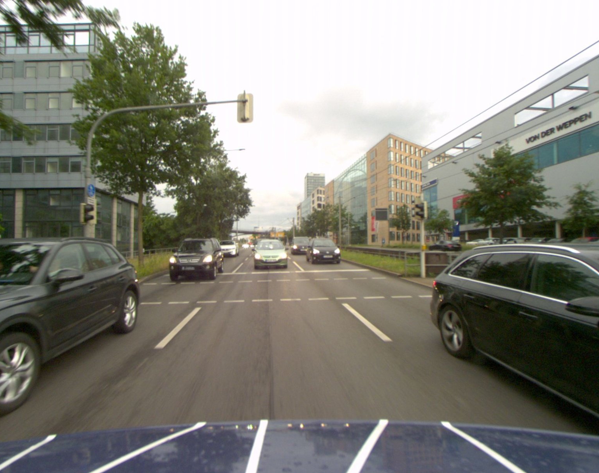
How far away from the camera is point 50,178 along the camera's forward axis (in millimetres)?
33959

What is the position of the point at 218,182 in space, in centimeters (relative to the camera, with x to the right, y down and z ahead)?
(-846, -542, 3544)

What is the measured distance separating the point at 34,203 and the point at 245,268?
107ft

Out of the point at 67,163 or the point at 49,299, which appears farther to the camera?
the point at 67,163

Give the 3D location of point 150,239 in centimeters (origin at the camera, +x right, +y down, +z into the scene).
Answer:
(-2589, 55, 5852)

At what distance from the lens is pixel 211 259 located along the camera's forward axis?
13.4 meters

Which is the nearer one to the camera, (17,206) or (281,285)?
(281,285)

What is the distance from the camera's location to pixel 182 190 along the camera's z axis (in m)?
30.1

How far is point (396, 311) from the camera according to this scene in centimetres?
806

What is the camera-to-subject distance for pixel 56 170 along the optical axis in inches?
1398

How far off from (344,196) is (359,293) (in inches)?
1567

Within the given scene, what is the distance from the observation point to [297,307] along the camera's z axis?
8.64m

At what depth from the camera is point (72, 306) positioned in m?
3.99

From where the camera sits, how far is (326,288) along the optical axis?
1161 cm

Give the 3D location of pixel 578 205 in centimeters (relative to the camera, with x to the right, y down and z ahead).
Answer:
(2237, -252, 3137)

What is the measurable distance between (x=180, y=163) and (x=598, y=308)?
55.8ft

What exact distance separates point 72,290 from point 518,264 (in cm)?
502

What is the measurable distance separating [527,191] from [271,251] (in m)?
29.4

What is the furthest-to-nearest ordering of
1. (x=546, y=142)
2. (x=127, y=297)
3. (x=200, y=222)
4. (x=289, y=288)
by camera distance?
(x=546, y=142) → (x=200, y=222) → (x=289, y=288) → (x=127, y=297)

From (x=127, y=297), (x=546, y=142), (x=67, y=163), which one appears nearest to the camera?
(x=127, y=297)

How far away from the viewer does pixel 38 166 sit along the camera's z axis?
37.8 meters

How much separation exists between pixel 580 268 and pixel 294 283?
9638 millimetres

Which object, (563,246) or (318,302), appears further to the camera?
(563,246)
